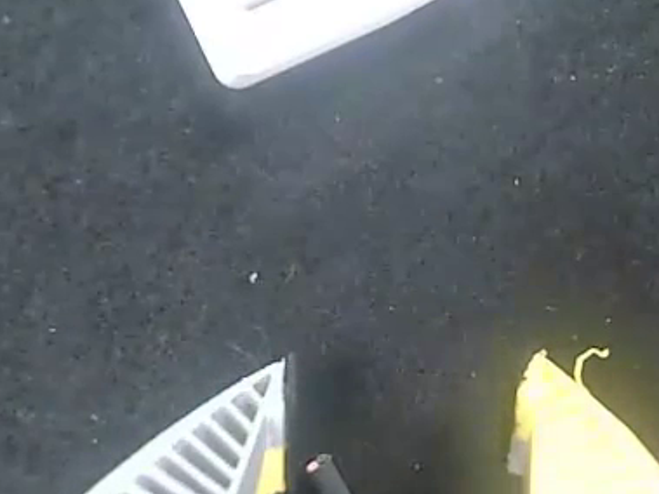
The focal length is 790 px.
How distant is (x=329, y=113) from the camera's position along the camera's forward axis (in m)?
0.14

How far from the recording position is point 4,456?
0.14m

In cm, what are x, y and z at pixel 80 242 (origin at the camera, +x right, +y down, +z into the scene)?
(-4.2, -0.1, 13.5)

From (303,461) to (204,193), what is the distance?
2.01 inches

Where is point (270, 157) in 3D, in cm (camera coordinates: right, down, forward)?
(-1.0, -1.6, 14.0)

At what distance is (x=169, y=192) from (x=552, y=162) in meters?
0.07

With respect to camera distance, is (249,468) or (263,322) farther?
(263,322)

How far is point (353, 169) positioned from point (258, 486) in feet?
0.20

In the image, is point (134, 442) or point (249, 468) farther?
point (134, 442)

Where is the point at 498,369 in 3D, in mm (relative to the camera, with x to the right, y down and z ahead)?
(32, 23, 148)

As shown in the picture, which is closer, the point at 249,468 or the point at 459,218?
the point at 249,468

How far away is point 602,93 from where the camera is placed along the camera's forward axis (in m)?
0.15

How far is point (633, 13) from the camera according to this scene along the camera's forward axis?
0.494 ft

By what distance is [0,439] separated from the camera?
0.13 meters

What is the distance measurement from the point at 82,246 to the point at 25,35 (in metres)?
0.04

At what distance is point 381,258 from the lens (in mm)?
144

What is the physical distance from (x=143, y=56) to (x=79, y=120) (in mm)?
15

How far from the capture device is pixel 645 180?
0.15 metres

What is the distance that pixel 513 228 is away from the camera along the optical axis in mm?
148

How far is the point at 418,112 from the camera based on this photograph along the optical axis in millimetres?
144

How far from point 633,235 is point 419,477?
0.06 meters
